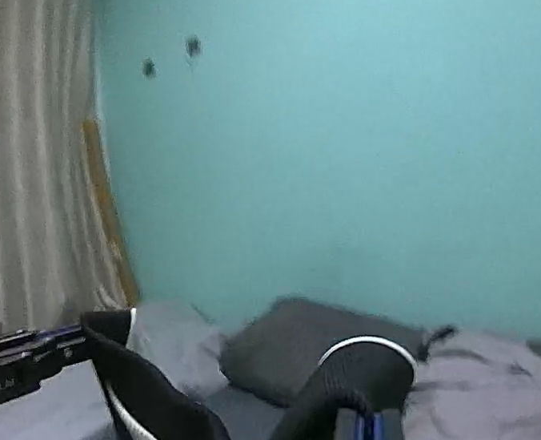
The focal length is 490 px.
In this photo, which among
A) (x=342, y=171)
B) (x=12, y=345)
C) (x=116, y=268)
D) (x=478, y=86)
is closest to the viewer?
(x=12, y=345)

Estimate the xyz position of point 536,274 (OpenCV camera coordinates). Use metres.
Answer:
(0.753, 0.141, 1.248)

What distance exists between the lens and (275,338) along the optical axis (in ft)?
4.838

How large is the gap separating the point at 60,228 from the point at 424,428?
68.22 inches

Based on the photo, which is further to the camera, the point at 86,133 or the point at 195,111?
the point at 86,133

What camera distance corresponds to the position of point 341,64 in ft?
4.969

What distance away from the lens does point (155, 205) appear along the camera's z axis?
83.82 inches

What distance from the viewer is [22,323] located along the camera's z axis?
6.188 feet

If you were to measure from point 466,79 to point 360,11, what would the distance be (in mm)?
411

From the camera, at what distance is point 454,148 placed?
1.343m

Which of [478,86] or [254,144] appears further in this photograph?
[254,144]

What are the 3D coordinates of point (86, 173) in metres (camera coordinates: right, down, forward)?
(-0.875, -0.237, 2.209)

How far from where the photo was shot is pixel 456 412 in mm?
967

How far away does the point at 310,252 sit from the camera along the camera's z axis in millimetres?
1691

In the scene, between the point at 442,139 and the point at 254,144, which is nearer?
the point at 442,139

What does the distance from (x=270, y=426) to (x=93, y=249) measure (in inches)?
50.92

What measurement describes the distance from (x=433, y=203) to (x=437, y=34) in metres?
0.513

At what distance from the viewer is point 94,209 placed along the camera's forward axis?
2217 millimetres

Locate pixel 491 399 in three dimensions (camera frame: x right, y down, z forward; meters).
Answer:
(0.481, 0.390, 0.948)

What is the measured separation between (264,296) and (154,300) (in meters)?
0.526

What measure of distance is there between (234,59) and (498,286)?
1.208 meters

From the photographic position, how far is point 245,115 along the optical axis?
69.49 inches

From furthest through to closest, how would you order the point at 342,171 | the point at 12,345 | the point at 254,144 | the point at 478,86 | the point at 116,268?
the point at 116,268 > the point at 254,144 > the point at 342,171 > the point at 478,86 > the point at 12,345
